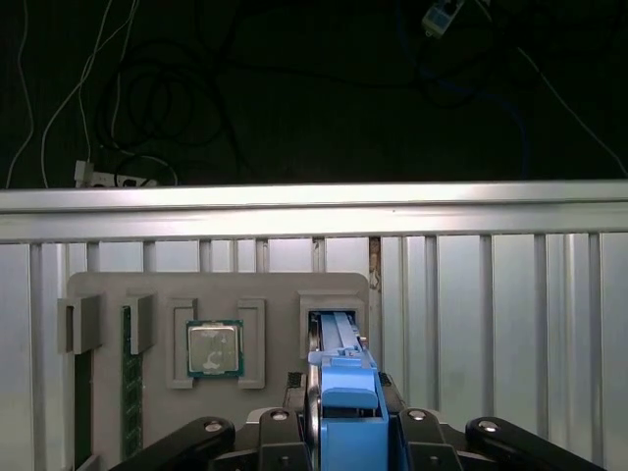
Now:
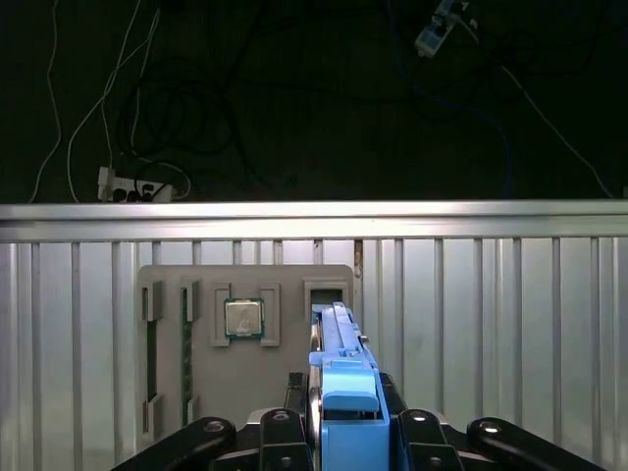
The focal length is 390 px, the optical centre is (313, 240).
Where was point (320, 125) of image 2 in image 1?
[318, 112]
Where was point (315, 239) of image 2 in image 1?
[314, 237]
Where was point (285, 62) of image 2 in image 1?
[279, 44]
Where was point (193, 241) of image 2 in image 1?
[145, 242]
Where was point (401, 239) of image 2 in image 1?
[434, 236]
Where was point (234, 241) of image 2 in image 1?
[201, 241]
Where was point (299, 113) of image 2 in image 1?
[296, 99]
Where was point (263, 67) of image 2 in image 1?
[255, 49]
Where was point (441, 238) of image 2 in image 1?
[488, 234]
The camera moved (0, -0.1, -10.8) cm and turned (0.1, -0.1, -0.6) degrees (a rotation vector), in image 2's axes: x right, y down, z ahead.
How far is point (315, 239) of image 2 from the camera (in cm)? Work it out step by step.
Match in image 1: (314, 237)
Lens distortion: small
With the camera's turn undone = (314, 237) rotated by (-0.1, 0.1, 0.6) degrees = (315, 238)
Shift in y = 238 - 239 = -1 px, too small to triangulate
Depth: about 38.7 cm
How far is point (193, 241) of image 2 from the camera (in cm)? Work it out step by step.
Match in image 1: (145, 242)
Lens distortion: small
With the camera's turn undone = (145, 242) rotated by (-0.1, 0.1, 0.6) degrees = (146, 241)
Shift in x = 146 - 193 = -47 px
Pixels from centre = 146 - 313 = -167 px
Depth = (focal length * move right - pixels from centre * move ahead) / shift = (390 * 0 - (-167) * (-10.8)) / (-47) = (0 - 1803.6) / (-47) = -1803.6 / (-47) = 38.4 cm
